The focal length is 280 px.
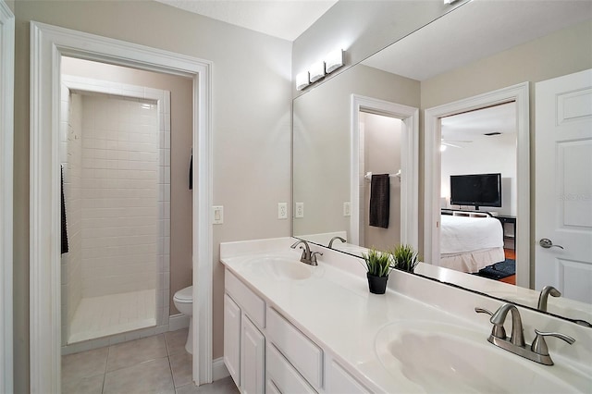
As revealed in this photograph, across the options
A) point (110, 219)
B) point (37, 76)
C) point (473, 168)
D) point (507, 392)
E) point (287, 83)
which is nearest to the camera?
point (507, 392)

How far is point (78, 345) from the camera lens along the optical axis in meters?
2.22

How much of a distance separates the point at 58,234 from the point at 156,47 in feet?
3.99

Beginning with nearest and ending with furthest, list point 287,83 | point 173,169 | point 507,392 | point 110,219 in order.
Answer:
point 507,392
point 287,83
point 173,169
point 110,219

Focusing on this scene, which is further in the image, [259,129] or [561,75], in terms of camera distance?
[259,129]

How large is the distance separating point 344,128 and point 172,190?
66.4 inches

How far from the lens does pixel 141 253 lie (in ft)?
10.9

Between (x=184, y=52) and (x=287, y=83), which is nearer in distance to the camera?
(x=184, y=52)

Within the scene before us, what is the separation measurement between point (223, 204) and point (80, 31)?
4.03 ft

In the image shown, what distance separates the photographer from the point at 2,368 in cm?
132

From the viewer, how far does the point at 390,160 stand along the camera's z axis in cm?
151

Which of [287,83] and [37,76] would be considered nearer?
[37,76]

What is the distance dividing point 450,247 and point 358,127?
83cm

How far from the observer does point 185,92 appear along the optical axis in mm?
2639

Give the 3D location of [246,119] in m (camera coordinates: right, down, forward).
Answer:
(-0.35, -0.54, 2.00)

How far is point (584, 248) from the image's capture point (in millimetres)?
808

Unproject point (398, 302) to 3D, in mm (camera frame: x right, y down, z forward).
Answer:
(427, 443, 1186)

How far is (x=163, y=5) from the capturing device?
174cm

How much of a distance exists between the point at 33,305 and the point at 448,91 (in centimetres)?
224

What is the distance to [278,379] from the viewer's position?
117 cm

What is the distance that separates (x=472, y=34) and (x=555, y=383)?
1.14 metres

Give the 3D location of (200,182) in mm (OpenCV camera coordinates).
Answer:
(-621, -93, 1841)

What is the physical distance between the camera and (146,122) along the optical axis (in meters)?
3.29
